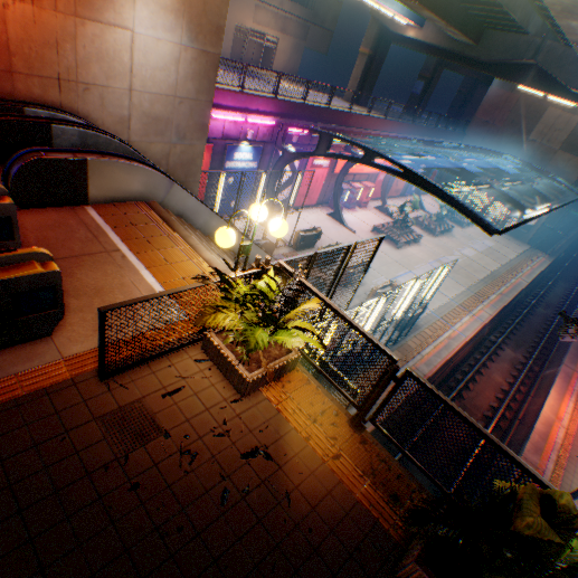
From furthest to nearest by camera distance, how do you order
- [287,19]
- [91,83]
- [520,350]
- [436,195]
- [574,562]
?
1. [287,19]
2. [520,350]
3. [436,195]
4. [91,83]
5. [574,562]

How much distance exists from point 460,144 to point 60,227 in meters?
44.8

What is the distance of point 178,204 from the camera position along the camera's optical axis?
9.24m

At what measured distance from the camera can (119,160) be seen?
7725 millimetres

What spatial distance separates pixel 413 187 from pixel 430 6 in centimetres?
1828

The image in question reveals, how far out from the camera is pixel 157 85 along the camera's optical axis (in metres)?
11.5

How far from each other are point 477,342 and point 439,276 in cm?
1042

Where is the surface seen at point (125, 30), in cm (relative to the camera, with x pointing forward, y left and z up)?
(1011, 453, 714)

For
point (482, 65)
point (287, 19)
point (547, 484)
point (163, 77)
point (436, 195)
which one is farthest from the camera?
point (287, 19)

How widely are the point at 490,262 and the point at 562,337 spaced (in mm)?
22974

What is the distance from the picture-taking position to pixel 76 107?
10345 mm

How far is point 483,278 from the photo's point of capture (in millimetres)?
28021

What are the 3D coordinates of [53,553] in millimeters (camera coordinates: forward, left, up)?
(3044, 2066, -2324)

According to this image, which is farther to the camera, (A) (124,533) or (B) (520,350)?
(B) (520,350)

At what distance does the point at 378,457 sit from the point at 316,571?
168 cm

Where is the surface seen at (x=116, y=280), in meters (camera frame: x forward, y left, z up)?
(6.09, 2.94, 0.14)

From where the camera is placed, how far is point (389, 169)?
16846 millimetres

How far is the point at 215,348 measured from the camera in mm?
5038

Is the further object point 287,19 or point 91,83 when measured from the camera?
point 287,19

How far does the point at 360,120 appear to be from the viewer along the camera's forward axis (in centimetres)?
2668

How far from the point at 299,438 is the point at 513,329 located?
86.1 ft

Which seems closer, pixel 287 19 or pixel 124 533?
pixel 124 533

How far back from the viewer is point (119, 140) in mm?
9245
